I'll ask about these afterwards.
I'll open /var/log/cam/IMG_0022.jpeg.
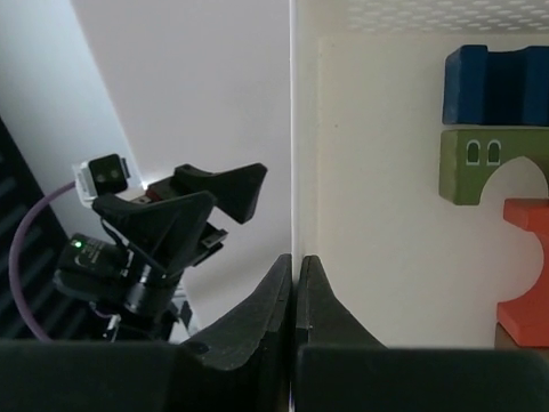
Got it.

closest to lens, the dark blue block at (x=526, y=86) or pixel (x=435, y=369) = pixel (x=435, y=369)
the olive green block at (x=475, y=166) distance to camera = 0.19 meters
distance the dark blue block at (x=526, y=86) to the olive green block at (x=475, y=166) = 0.04 meters
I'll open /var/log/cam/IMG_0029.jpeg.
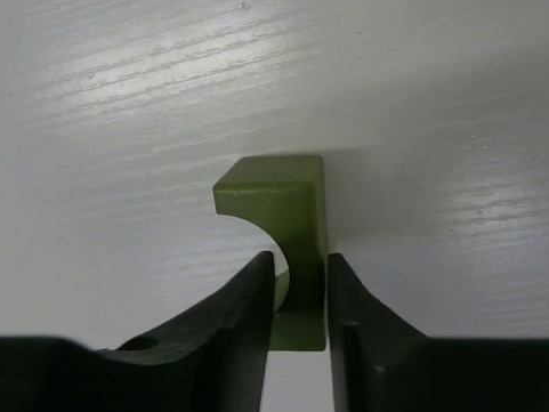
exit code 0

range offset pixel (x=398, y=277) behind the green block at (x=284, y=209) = 0.04 meters
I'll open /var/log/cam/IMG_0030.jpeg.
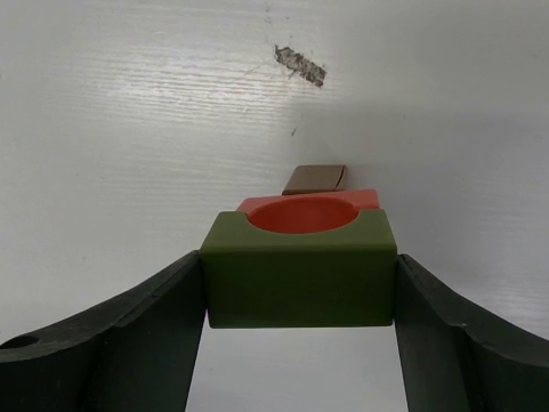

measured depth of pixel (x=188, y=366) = 0.13 meters
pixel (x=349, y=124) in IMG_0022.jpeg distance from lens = 0.21 meters
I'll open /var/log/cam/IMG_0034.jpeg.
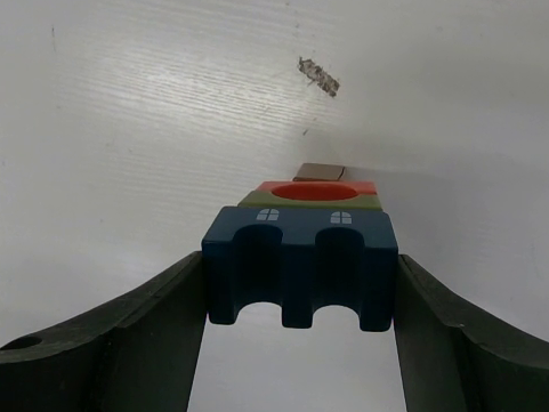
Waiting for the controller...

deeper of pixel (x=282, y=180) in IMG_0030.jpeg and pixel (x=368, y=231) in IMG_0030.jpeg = pixel (x=282, y=180) in IMG_0030.jpeg
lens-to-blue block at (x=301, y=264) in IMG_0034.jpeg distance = 0.13 meters
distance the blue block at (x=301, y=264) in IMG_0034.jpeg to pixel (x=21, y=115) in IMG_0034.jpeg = 0.27 meters
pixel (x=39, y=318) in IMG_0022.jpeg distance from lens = 2.20 meters
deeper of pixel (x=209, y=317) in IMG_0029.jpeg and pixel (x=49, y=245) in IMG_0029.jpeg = pixel (x=49, y=245) in IMG_0029.jpeg
